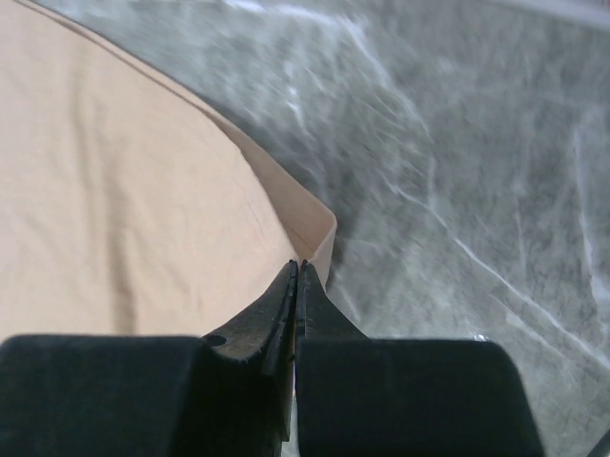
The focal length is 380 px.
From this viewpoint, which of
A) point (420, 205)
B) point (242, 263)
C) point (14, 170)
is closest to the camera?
point (420, 205)

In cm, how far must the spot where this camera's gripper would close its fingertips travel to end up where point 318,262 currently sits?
7.9

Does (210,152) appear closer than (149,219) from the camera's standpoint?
Yes

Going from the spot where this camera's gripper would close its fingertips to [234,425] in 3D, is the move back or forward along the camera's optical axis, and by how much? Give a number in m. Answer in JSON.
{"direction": "back", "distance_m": 0.100}

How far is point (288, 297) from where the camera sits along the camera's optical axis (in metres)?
0.11

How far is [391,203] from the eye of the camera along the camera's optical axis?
0.22 m

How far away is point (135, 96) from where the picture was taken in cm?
28.0

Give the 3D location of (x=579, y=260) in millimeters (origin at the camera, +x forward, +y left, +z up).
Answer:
(188, -135, -17)

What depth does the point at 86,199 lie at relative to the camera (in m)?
0.30

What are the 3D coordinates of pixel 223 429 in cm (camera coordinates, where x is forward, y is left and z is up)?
(4.3, 1.0, -2.4)

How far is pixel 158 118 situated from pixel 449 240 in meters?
0.22

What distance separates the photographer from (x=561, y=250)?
190 millimetres

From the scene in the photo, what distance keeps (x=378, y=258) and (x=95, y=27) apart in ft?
0.93

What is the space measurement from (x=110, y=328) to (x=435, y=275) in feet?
0.85

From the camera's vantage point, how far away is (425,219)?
8.42 inches

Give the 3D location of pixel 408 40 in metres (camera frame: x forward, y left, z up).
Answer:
(0.206, -0.053, 0.103)

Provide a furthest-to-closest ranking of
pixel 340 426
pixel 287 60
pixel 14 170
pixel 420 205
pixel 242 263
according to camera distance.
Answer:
pixel 14 170 → pixel 242 263 → pixel 287 60 → pixel 420 205 → pixel 340 426

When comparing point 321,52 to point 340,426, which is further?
point 321,52

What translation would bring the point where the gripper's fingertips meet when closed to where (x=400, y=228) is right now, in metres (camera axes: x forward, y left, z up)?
(0.071, -0.057, 0.017)

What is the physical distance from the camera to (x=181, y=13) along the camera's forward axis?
0.26 metres

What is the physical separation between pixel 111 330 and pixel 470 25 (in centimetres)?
33.2

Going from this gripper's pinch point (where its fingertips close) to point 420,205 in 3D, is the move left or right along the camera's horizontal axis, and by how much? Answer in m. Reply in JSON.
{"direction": "right", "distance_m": 0.067}

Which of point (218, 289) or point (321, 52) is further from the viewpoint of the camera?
point (218, 289)

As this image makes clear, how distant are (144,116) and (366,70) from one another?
0.17m

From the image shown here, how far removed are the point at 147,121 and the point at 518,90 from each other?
0.24m

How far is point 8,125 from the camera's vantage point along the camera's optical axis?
0.34m

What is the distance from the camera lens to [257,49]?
0.24m
